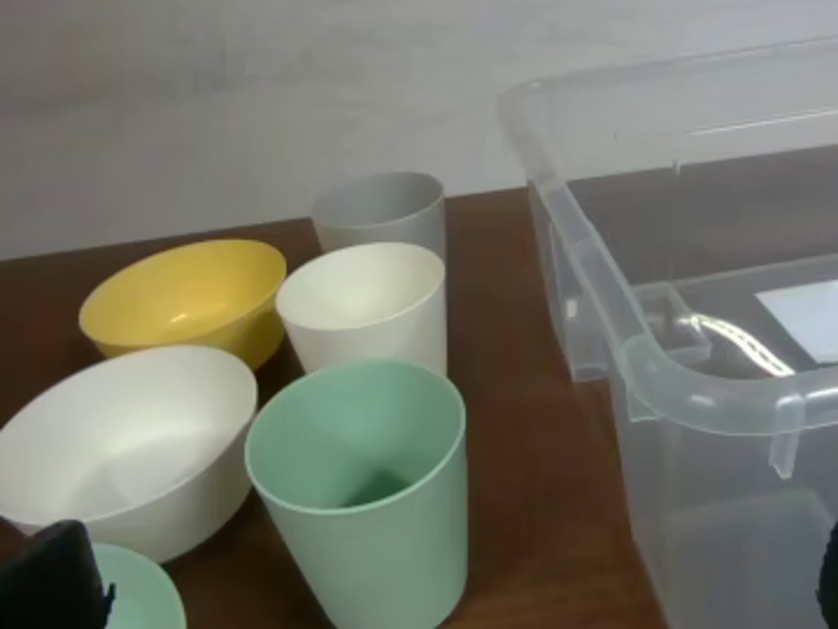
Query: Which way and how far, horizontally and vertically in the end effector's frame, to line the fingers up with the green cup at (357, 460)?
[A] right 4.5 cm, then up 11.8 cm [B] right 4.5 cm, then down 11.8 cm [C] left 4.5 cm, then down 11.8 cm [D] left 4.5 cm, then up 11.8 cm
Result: C
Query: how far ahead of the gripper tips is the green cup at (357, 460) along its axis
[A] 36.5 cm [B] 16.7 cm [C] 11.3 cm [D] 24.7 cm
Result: B
